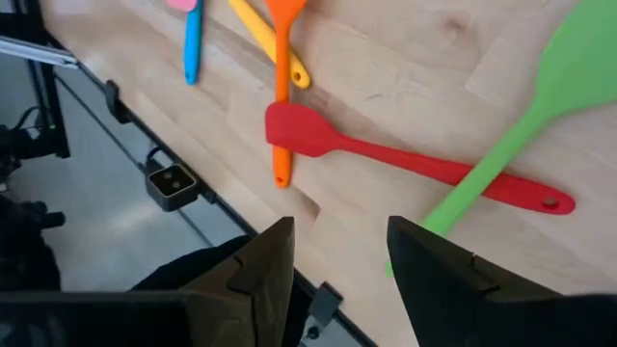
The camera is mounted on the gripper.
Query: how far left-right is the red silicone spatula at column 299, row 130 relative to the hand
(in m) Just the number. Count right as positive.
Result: -0.02
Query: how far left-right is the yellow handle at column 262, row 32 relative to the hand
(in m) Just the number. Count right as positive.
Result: -0.05
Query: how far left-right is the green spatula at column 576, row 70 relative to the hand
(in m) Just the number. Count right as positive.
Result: 0.12
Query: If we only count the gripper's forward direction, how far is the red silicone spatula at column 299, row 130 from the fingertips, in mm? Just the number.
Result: 146
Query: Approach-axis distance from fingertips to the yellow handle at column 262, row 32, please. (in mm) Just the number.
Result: 172
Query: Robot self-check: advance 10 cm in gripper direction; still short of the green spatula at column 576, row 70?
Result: No
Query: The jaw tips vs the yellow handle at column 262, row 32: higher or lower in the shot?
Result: Lower
